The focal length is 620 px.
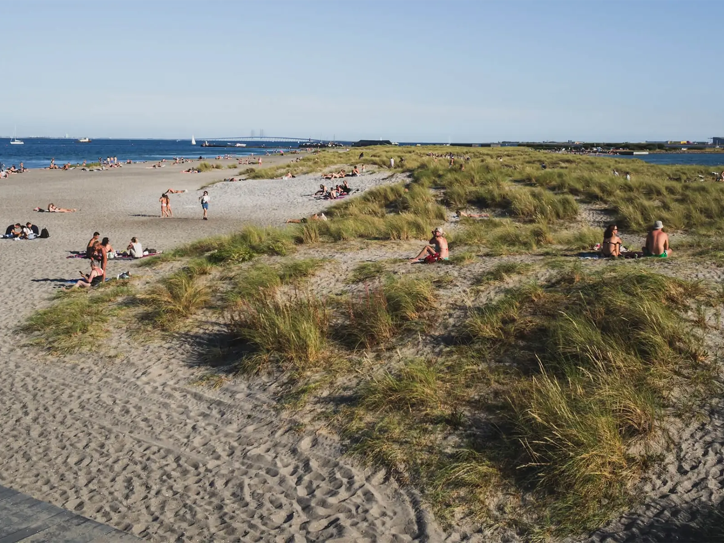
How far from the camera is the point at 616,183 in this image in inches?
913

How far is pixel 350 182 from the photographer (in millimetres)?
32161

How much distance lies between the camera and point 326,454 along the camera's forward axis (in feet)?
21.2

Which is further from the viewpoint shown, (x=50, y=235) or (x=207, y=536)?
(x=50, y=235)

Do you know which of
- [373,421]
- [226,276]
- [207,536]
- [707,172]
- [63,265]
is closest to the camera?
[207,536]

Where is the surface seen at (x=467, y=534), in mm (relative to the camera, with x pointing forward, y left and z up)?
(5088, -869, -2160)

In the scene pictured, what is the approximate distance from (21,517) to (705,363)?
694 centimetres

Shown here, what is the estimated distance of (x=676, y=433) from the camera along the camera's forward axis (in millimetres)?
5967

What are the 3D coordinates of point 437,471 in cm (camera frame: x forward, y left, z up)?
(590, -72, -191)

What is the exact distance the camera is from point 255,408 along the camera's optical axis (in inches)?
298

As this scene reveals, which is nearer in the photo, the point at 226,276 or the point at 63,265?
the point at 226,276

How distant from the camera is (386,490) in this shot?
5769 mm

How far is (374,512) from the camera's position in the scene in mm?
5464

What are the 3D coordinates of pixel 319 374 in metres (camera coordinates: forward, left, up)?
(8.12, 0.55, -1.34)

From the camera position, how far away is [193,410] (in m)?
7.66

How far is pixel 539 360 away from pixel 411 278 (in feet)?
12.2

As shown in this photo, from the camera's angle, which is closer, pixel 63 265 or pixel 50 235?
pixel 63 265

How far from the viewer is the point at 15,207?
28.5 meters

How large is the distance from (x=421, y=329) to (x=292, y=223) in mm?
10994

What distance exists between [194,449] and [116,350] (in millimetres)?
3380

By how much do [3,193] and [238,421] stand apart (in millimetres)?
33502

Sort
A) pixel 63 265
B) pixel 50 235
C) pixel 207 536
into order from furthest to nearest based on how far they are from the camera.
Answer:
pixel 50 235 → pixel 63 265 → pixel 207 536

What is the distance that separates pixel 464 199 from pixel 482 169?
280 inches
